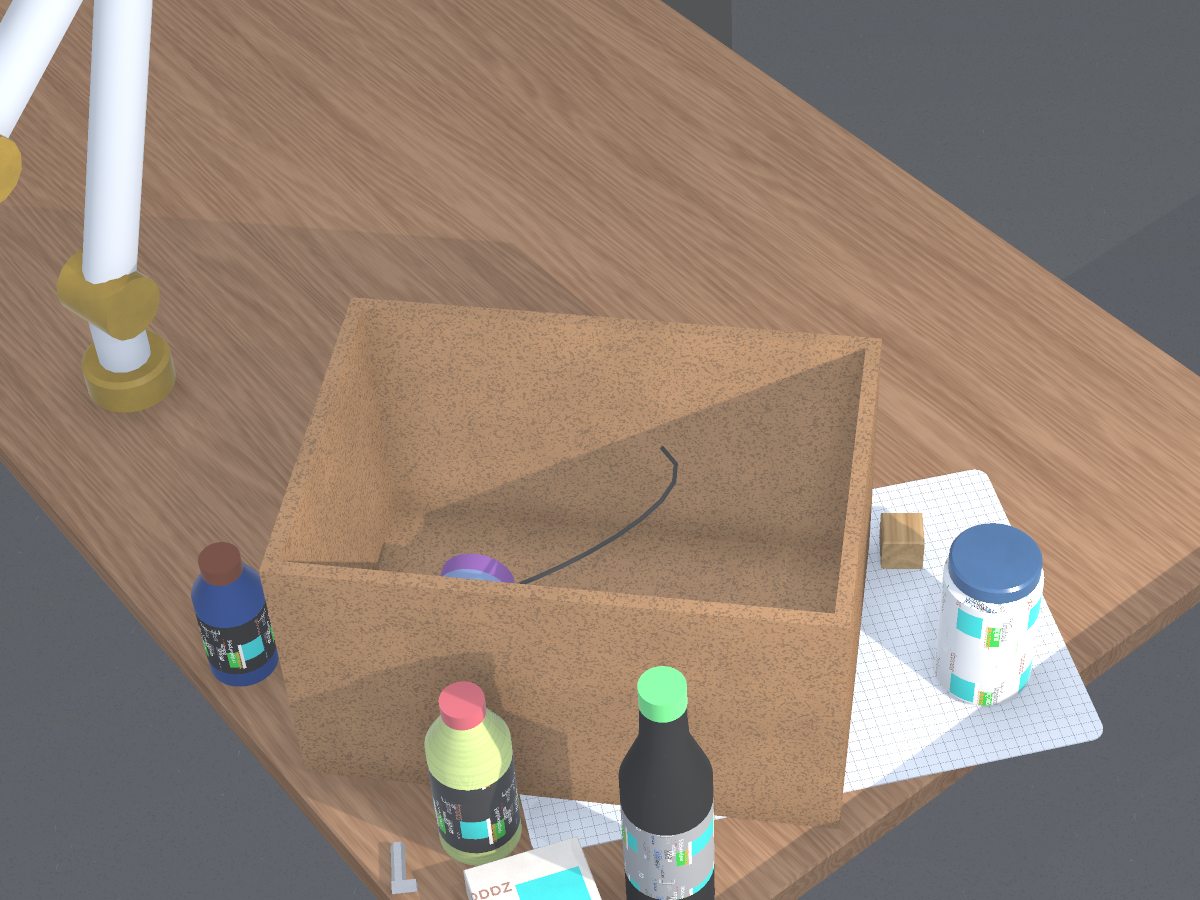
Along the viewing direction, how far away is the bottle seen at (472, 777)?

5.0 feet

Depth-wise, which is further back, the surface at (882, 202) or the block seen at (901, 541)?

the surface at (882, 202)

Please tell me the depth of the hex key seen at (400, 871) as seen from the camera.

5.2 feet

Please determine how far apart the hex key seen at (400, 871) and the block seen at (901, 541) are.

1.5 feet

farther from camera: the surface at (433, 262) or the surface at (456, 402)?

the surface at (433, 262)

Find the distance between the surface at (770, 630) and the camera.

4.8 feet

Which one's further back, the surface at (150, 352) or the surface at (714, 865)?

the surface at (150, 352)

